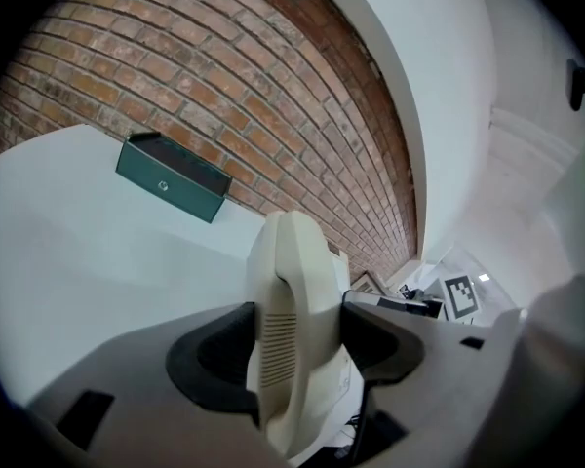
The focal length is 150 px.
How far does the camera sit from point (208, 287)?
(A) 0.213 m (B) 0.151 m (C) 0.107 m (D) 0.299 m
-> A
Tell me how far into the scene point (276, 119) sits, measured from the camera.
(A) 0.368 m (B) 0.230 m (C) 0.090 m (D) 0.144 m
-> A
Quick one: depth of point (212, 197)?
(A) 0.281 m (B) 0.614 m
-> A
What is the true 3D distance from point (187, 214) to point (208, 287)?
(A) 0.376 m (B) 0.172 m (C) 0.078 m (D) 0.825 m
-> B
